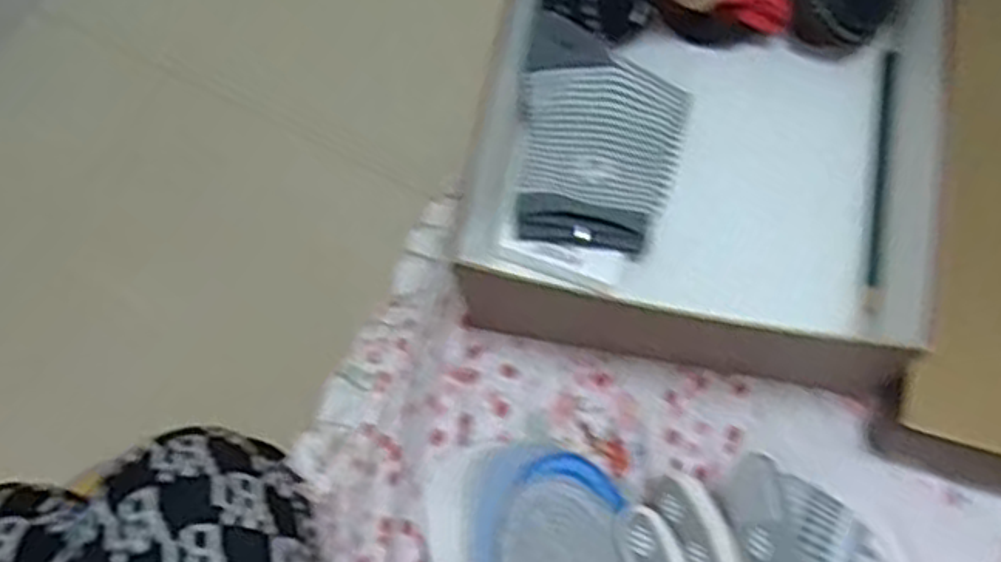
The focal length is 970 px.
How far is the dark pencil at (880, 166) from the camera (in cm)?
54.9
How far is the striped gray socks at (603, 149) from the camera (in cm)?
53.8
